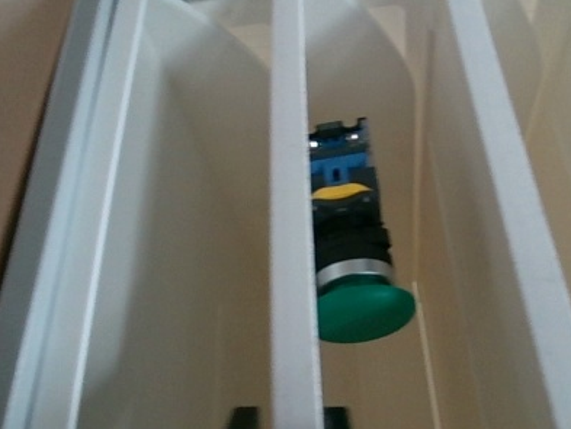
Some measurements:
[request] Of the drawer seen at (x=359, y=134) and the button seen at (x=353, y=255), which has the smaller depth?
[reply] button
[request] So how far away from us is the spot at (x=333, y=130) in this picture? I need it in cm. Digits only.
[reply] 21.6
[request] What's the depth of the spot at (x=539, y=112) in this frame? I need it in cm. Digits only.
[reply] 29.6
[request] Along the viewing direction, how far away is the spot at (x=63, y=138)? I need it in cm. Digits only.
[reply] 18.9
